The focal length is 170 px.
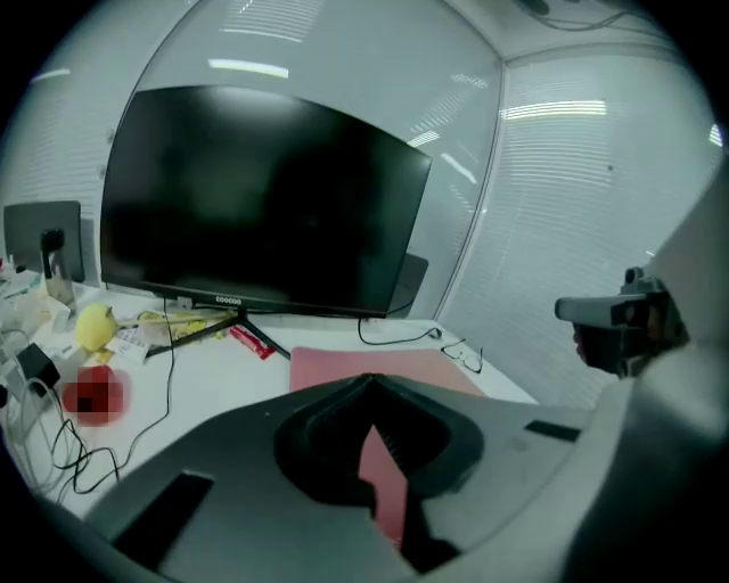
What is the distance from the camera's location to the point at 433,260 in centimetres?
64.1

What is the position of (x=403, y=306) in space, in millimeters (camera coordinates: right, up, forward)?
(140, -56, 626)

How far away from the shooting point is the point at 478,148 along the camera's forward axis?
0.52m

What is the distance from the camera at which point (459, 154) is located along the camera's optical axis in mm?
497

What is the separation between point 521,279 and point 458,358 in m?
0.35

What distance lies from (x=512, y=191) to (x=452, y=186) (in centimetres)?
25.2

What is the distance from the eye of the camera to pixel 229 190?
19.5cm

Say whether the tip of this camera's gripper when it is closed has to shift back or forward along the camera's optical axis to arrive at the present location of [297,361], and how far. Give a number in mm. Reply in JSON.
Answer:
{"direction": "forward", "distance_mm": 203}

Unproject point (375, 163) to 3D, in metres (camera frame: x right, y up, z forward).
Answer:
(0.017, 0.227, 0.262)

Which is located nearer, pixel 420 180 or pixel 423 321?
pixel 420 180

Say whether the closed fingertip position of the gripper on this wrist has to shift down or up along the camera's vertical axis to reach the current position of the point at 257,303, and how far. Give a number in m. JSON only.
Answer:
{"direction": "up", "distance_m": 0.033}

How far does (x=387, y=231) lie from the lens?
318 mm

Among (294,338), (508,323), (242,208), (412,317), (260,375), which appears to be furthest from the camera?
(412,317)

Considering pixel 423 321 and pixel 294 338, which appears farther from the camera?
pixel 423 321

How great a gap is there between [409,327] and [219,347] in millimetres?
589

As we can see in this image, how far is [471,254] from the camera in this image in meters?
0.66

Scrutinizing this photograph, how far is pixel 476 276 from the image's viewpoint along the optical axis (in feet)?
2.07

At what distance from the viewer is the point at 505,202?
1.720ft

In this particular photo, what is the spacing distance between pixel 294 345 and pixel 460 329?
0.64 meters

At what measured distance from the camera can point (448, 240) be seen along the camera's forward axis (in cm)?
63.4

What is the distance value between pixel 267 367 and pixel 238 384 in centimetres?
6.3

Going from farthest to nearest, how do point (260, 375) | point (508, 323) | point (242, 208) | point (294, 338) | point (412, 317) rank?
point (412, 317) > point (508, 323) > point (294, 338) > point (260, 375) > point (242, 208)

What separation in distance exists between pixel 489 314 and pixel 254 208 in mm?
760

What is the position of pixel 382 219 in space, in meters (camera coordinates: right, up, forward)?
(0.030, 0.135, 0.305)

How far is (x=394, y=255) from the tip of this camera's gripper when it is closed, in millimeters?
270

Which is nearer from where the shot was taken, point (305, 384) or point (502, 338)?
point (305, 384)

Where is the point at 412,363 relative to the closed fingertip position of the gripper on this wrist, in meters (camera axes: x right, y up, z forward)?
(0.117, -0.138, 0.318)
